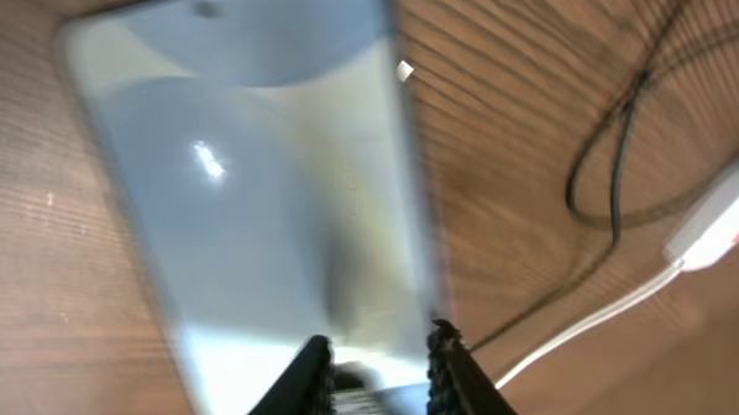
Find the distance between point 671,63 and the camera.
Close to 23.9 centimeters.
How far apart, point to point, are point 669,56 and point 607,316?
Around 36.4 centimeters.
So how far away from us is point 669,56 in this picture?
23.3 centimeters or so.
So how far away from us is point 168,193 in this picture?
I'd estimate 18.1 centimeters.
